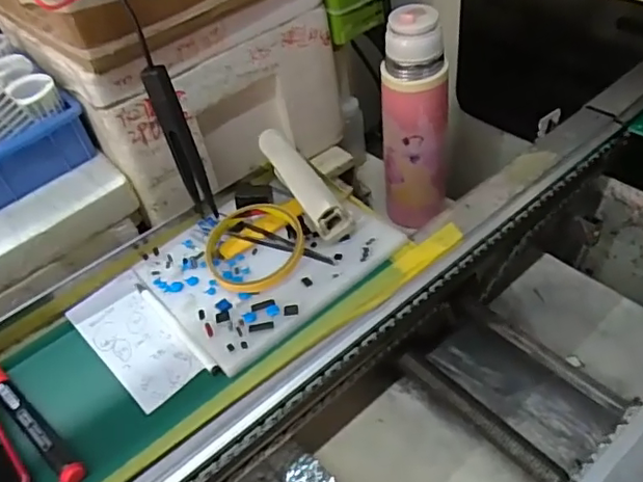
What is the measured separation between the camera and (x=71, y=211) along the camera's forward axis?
1.703 feet

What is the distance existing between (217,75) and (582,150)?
356 millimetres

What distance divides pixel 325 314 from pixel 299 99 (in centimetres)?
26.6

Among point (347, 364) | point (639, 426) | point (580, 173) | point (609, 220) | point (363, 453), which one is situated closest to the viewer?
point (639, 426)

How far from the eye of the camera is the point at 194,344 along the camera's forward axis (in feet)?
1.444

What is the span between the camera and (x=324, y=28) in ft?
1.962

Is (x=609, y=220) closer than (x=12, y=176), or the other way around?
(x=12, y=176)

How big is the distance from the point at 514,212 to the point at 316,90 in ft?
0.800

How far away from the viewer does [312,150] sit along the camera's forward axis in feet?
2.155

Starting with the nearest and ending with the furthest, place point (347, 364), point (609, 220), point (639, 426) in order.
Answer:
1. point (639, 426)
2. point (347, 364)
3. point (609, 220)

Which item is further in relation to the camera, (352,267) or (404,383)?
(404,383)

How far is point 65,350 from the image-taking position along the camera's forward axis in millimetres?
462

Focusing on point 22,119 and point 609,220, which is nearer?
point 22,119

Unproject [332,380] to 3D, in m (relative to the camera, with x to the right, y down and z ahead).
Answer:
(0.009, 0.105, 0.437)

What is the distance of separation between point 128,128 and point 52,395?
0.757ft

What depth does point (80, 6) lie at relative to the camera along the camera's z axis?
0.426 meters

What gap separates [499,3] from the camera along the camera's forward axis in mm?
1022

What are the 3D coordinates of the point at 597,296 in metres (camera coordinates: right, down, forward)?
(0.270, 0.054, 0.566)

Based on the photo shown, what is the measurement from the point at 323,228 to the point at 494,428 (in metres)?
0.208

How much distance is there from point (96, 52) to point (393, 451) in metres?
0.403

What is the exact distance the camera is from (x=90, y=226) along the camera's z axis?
0.535m

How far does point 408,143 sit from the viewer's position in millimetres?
578

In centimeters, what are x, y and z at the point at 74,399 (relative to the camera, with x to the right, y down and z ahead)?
(-18.2, 11.7, 42.6)
